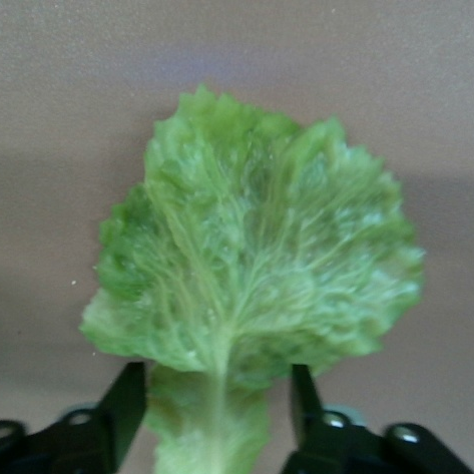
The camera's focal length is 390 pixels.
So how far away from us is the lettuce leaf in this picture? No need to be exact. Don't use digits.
one hundred twenty-five millimetres
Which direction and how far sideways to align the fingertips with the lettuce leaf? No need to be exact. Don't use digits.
right thirteen millimetres
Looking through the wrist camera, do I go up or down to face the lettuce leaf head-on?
up
